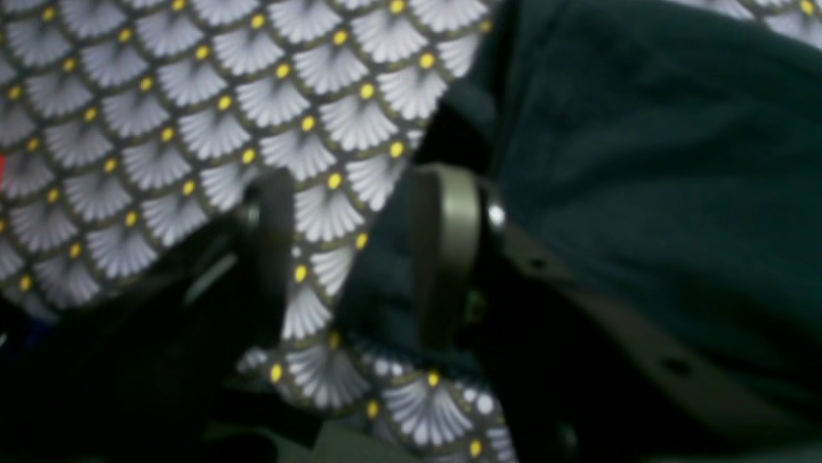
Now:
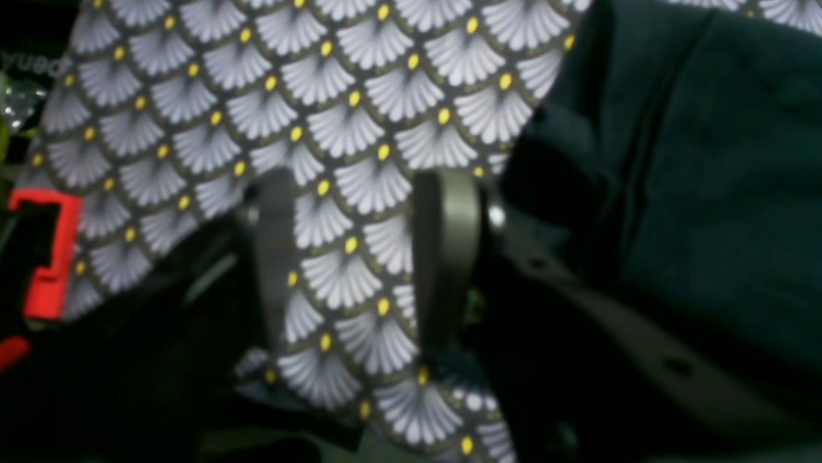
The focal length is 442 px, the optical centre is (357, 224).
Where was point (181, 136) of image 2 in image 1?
[110, 100]
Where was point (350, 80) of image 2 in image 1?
[279, 53]
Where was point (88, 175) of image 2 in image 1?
[12, 134]
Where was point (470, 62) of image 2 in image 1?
[394, 41]
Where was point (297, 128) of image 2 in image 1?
[226, 98]
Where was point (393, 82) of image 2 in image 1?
[321, 57]
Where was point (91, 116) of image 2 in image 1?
[17, 76]
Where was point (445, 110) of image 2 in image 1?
[368, 86]
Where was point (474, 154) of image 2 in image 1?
[394, 129]
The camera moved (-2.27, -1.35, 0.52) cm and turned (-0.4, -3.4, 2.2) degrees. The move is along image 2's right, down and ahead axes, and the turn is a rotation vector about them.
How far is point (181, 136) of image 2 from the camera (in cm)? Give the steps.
Match in image 1: (110, 100)
Lens distortion: small
Without the rotation = (110, 100) rotated by (0.4, 3.4, -2.2) degrees = (138, 109)
Disparity in x = 138 - 181 = -43 px
Pixels from centre = 138 - 357 = -219 px
Depth = (focal length × move right - pixels from centre × move ahead) / disparity = (442 × (-2.27) - (-219) × 0.52) / (-43) = (-1003.34 - (-113.88)) / (-43) = -889.46 / (-43) = 20.7 cm
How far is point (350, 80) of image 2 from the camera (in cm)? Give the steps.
Match in image 1: (279, 53)
Lens distortion: small
Without the rotation = (279, 53) rotated by (0.4, 3.4, -2.2) degrees = (299, 54)
Disparity in x = 299 - 350 = -51 px
Pixels from centre = 299 - 357 = -58 px
Depth = (focal length × move right - pixels from centre × move ahead) / disparity = (442 × (-2.27) - (-58) × 0.52) / (-51) = (-1003.34 - (-30.16)) / (-51) = -973.18 / (-51) = 19.1 cm
